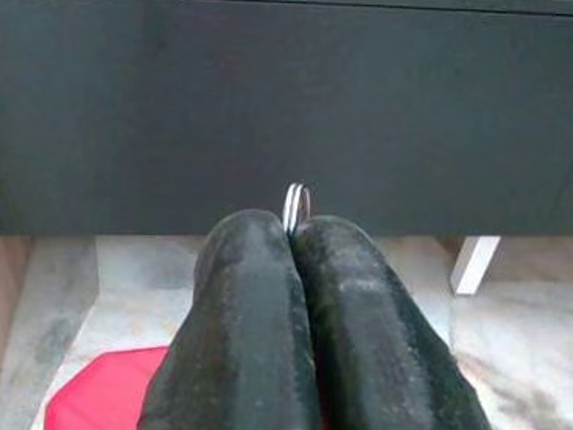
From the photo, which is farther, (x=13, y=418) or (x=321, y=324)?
(x=13, y=418)

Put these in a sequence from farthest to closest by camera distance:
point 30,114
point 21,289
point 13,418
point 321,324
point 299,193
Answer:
point 21,289 → point 13,418 → point 30,114 → point 299,193 → point 321,324

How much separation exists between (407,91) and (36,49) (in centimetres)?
42.4

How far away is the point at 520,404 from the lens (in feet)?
3.252

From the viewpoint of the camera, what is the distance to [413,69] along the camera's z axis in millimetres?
753

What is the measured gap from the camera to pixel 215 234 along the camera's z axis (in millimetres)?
84

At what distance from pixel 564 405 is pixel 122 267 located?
77.5 centimetres

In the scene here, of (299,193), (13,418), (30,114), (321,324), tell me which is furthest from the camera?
(13,418)

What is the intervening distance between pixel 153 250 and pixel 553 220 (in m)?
0.681

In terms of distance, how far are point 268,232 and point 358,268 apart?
0.013 metres

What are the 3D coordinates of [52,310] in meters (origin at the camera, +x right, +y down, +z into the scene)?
(-0.392, 0.159, 1.025)

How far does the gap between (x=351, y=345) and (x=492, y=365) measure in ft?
3.488

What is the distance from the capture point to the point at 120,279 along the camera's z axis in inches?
43.32

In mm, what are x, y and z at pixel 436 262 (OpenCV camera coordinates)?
(287, 91, 1224)

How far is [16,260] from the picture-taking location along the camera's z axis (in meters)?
0.997

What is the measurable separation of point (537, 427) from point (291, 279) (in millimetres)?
1020

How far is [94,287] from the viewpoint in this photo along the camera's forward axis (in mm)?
1076

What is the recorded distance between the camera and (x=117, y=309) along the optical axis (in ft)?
3.429

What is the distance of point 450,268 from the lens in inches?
47.89

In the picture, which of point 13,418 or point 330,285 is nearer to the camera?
point 330,285

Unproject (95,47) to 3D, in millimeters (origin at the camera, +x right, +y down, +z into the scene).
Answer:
(-206, -180, 676)

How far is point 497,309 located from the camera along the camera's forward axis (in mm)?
1146

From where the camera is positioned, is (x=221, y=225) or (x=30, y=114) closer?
(x=221, y=225)
